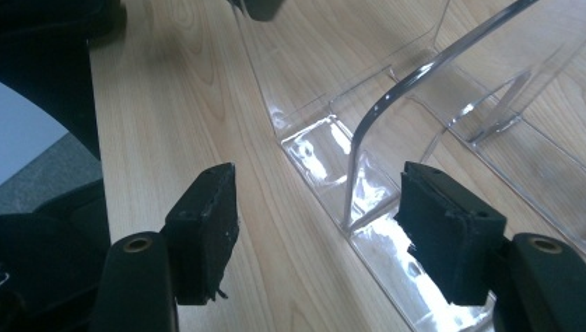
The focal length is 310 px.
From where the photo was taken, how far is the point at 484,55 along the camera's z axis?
22.6 centimetres

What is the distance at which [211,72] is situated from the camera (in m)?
0.257

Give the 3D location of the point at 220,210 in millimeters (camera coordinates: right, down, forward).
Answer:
(-19, 12, 81)

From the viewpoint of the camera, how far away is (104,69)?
0.277 metres

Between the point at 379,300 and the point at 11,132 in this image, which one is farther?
the point at 11,132

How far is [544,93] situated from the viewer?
20.7 cm

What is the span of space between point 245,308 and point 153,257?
0.127m

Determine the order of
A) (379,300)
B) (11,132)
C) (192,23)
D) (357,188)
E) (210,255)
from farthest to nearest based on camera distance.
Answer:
(11,132), (192,23), (357,188), (379,300), (210,255)

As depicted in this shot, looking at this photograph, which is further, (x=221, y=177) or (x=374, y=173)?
(x=374, y=173)

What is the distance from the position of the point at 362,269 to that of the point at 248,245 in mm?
70

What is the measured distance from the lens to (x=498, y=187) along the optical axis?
18.4 centimetres

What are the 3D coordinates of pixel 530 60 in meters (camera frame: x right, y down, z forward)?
(0.173, -0.076, 0.219)

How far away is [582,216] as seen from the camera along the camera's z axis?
0.561 ft

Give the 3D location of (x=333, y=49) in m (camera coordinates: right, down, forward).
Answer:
(0.033, -0.095, 0.249)

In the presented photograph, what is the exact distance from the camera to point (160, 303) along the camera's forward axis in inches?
2.07

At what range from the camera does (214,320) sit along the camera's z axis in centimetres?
17.4

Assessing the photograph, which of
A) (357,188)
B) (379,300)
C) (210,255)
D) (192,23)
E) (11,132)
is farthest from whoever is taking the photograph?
(11,132)

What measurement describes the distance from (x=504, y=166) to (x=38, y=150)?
1.287 m

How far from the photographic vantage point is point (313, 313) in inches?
6.63

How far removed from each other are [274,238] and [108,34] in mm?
266

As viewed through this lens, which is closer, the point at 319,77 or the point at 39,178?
the point at 319,77

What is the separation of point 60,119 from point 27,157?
87.3cm

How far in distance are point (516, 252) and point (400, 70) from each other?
19.4 centimetres
